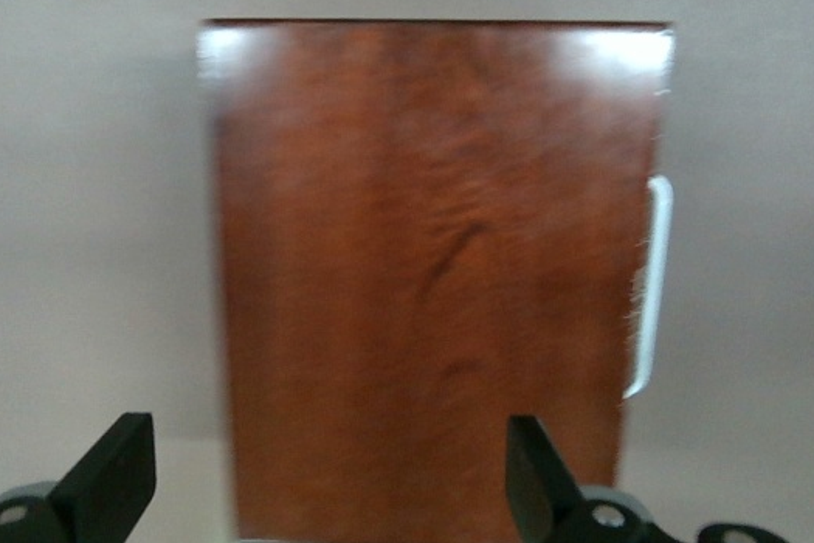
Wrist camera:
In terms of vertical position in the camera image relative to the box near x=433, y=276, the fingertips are further down.
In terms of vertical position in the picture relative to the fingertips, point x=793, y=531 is further down.
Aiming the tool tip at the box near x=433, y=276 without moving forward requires 49 mm to the right and 10 mm up.
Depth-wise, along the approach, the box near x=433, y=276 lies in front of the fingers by 199 mm.
